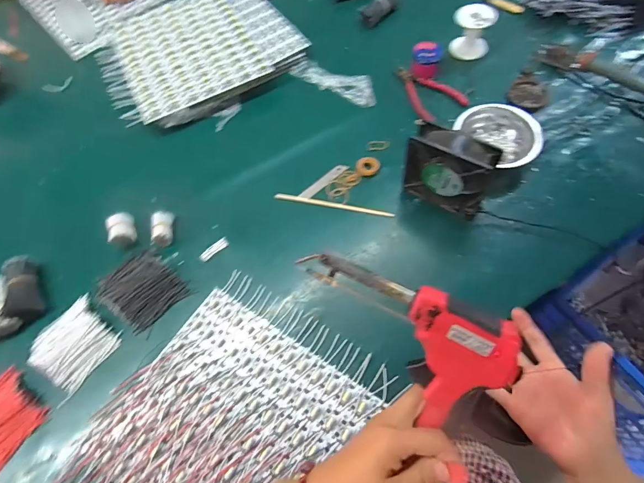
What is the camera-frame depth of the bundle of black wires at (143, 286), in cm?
52.5
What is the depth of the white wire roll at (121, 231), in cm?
55.5
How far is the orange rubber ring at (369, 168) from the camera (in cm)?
59.5
